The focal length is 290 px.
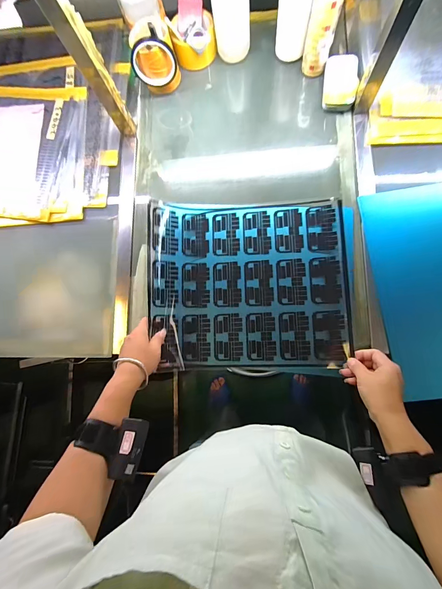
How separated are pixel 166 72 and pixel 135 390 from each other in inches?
24.80

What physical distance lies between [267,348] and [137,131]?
1.806 ft

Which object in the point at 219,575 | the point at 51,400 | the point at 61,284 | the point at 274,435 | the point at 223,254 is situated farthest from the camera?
the point at 51,400

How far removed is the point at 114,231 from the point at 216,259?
0.763 feet

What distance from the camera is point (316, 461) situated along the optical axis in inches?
14.30

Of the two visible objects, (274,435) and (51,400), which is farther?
(51,400)

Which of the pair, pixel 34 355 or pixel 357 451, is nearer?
pixel 357 451

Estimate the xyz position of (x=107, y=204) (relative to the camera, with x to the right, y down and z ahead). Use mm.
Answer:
(-247, -197, 625)

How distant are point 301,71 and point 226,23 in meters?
0.18

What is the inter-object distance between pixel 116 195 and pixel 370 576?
0.68 metres

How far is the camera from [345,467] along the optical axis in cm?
38.8

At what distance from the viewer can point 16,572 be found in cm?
23.4

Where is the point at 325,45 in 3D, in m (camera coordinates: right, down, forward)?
(0.202, -0.479, 0.551)

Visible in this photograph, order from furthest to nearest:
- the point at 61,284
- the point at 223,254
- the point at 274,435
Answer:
1. the point at 61,284
2. the point at 223,254
3. the point at 274,435

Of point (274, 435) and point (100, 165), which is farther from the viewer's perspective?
point (100, 165)

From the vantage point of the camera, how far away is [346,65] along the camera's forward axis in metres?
0.58

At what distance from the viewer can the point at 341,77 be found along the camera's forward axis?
1.915 ft

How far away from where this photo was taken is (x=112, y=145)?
0.65 metres

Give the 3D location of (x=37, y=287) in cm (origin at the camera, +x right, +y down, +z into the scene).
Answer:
(-41.8, -1.5, 65.3)

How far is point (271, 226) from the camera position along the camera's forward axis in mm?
581

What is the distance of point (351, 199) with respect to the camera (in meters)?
0.57

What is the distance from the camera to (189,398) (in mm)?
1224

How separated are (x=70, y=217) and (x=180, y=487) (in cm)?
58.9
